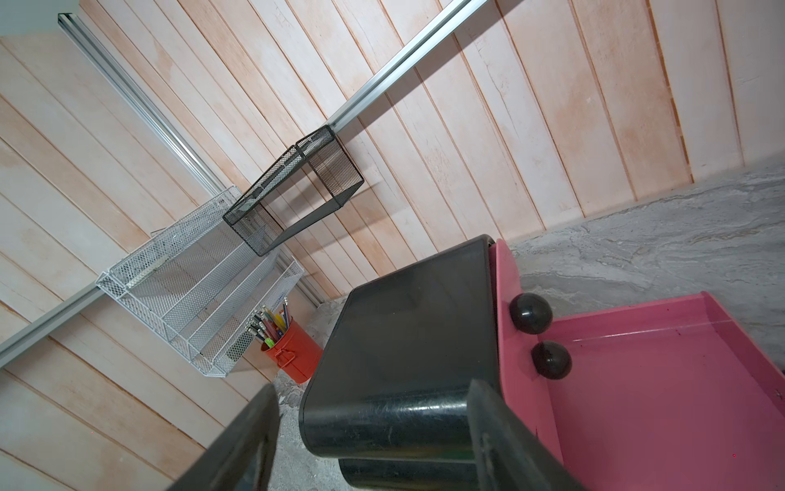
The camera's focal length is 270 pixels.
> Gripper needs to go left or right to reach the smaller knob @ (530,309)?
right
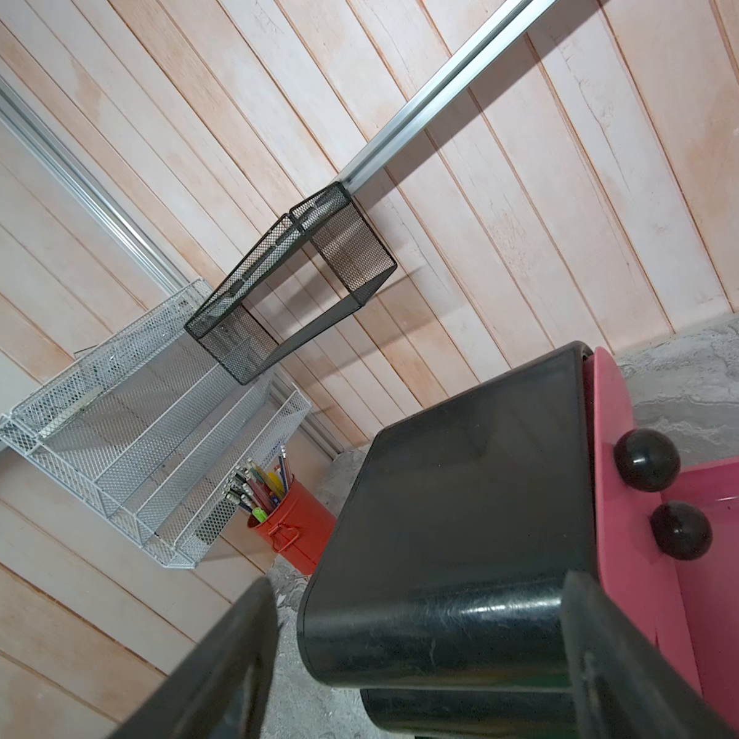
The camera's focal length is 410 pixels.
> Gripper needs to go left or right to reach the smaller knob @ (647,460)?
right
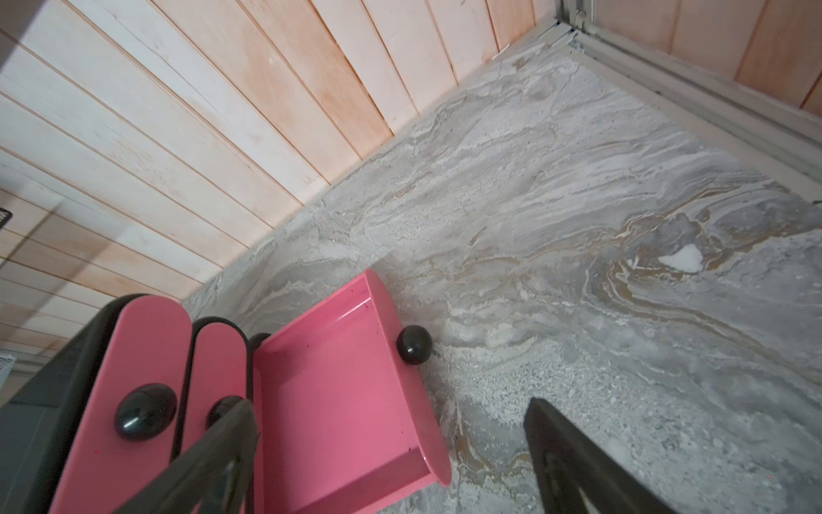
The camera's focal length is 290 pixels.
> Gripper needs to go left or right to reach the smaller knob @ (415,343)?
right
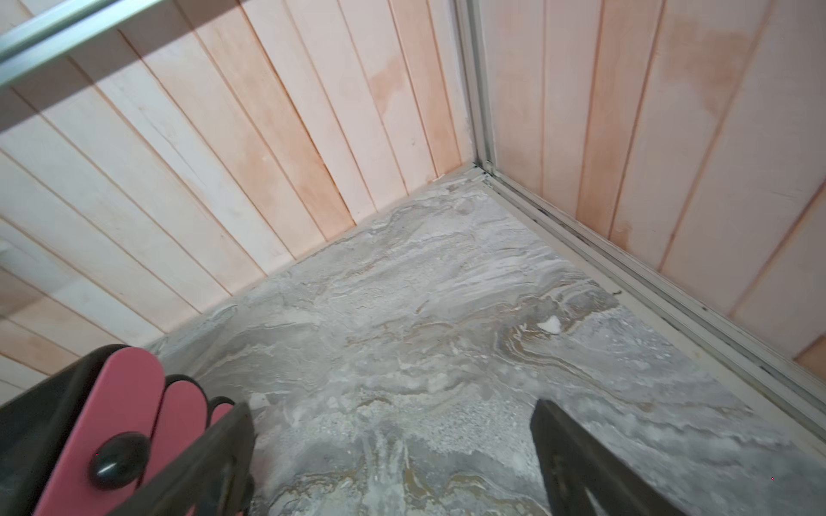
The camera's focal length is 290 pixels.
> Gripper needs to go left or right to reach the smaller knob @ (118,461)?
left
